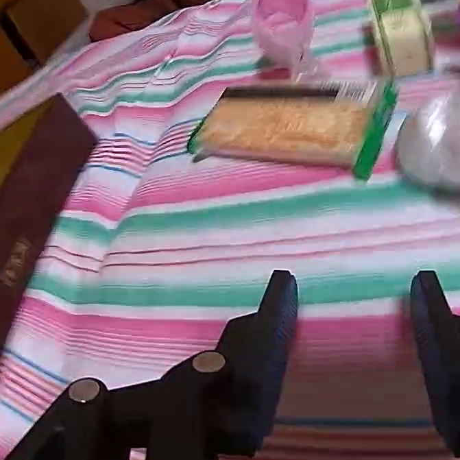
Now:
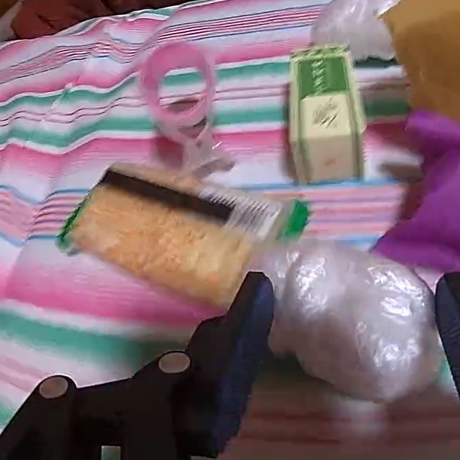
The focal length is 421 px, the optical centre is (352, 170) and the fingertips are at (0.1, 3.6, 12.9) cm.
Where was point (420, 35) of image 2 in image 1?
out of view
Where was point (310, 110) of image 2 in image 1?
[387, 22]
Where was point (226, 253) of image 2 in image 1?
[339, 113]
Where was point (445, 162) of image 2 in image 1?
out of view
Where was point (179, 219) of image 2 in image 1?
[295, 103]
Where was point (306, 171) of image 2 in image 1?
[390, 66]
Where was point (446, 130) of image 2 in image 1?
out of view
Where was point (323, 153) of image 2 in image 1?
[402, 50]
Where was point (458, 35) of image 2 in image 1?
out of view
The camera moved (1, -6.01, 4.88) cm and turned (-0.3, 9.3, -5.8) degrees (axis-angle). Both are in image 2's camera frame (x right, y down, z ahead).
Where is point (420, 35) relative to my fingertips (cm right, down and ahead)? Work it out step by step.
In image 1: out of view, so can't triangulate
Depth: about 15.8 cm
Right of the camera: about 2.7 cm
Down from the camera: about -5.3 cm
Offset = (right, down, depth) - fingertips = (2.7, -5.3, 15.8) - (0.1, 3.6, 12.9) = (2.6, -8.9, 2.9) cm
Would closing now pinch that exact spot? no
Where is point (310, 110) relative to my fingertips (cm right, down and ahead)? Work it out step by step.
In image 1: (387, 22)
Lens distortion: too large to triangulate
Depth: about 18.5 cm
Right of the camera = (x - centre x) * depth / focal length = (310 - 352) * 18.5 / 421 = -1.8 cm
Down from the camera = (y - centre y) * depth / focal length = (110 - 170) * 18.5 / 421 = -2.6 cm
Offset = (right, down, depth) - fingertips = (-1.8, -2.6, 18.5) - (0.1, 3.6, 12.9) = (-1.9, -6.2, 5.6) cm
Would closing now pinch that exact spot? no
